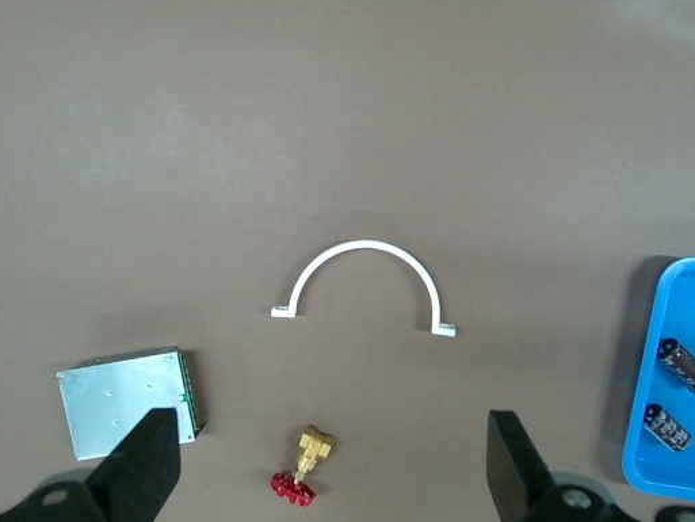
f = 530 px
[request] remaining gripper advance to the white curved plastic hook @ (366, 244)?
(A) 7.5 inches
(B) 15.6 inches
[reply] (B)
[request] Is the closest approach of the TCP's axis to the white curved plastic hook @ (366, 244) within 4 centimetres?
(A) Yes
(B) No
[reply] (A)
